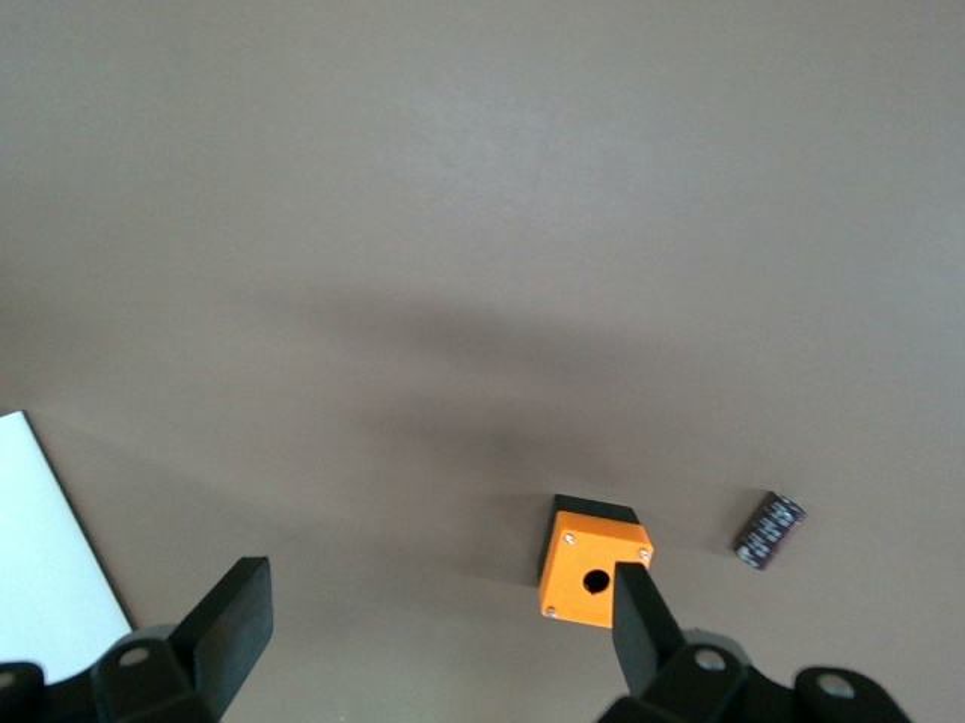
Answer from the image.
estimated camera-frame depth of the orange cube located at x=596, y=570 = 18 in
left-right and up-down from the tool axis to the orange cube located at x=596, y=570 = 4 in to the right, 5 in down
